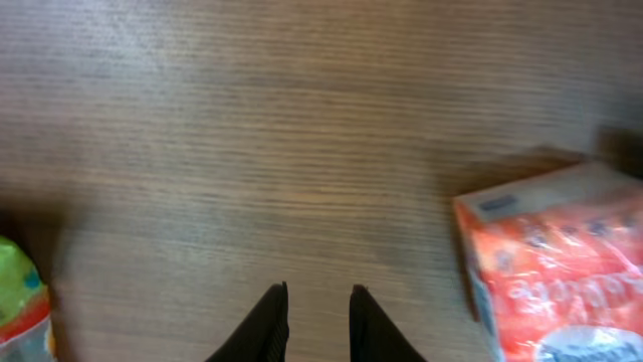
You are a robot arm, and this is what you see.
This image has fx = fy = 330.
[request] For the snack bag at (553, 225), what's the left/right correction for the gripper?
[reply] right 74mm
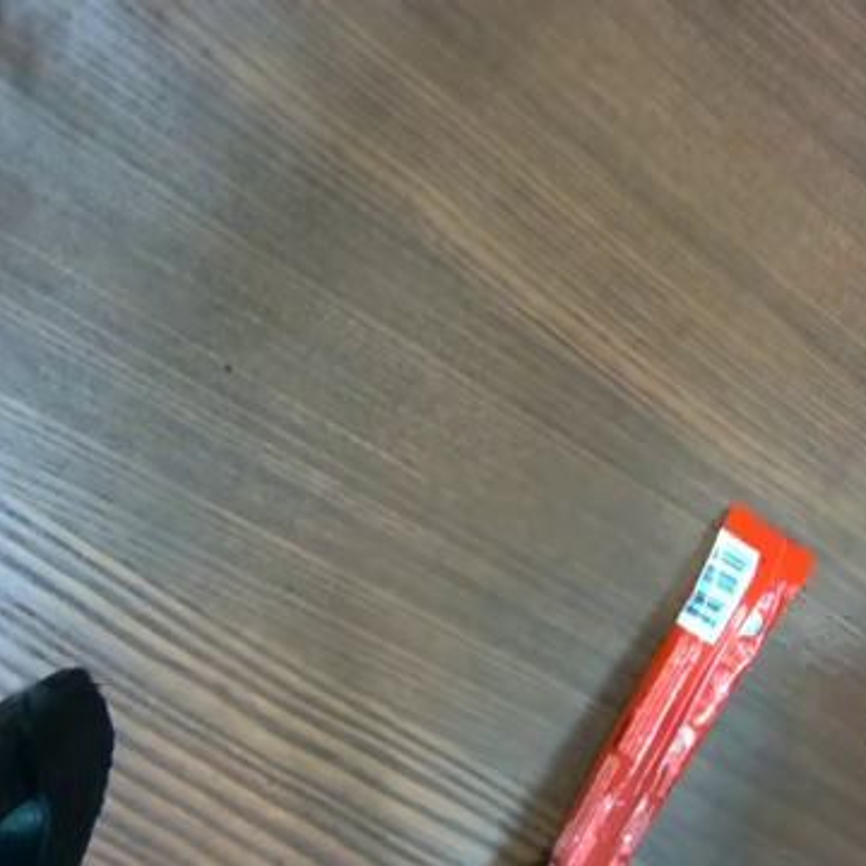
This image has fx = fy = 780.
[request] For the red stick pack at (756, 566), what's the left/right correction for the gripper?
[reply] right 83mm
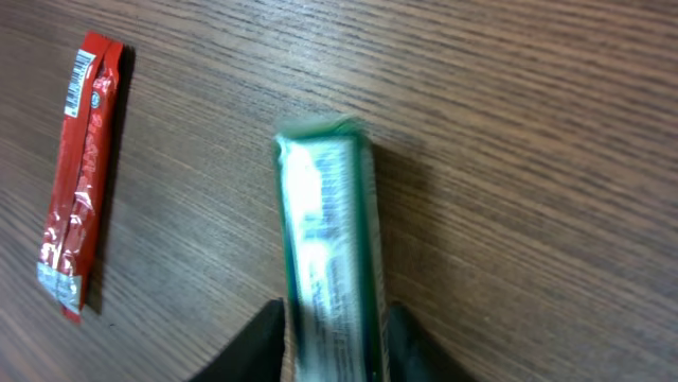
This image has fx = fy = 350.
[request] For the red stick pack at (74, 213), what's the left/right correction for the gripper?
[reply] left 137mm
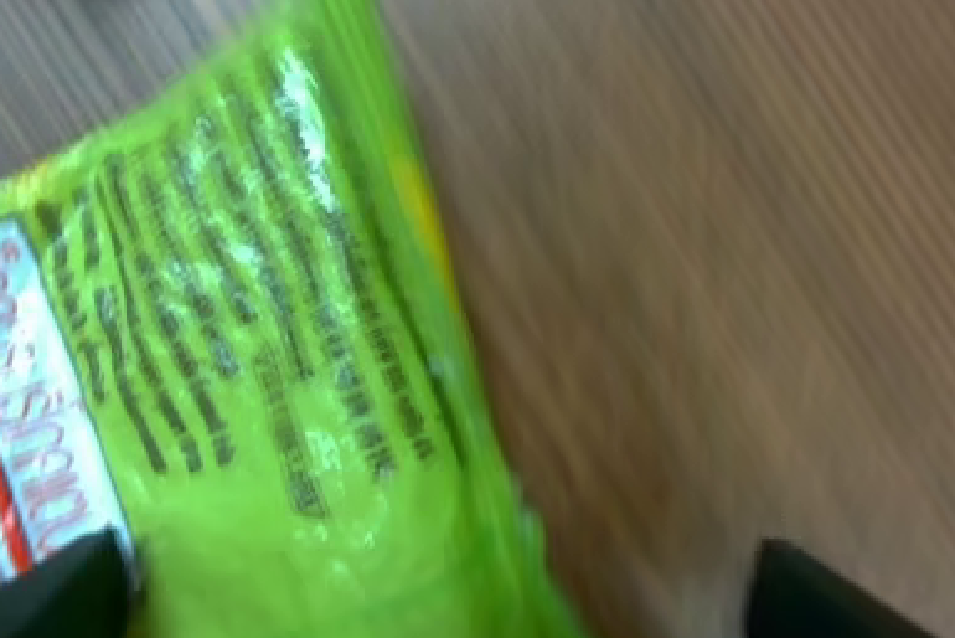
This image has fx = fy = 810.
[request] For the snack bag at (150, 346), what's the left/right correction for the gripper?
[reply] left 33mm
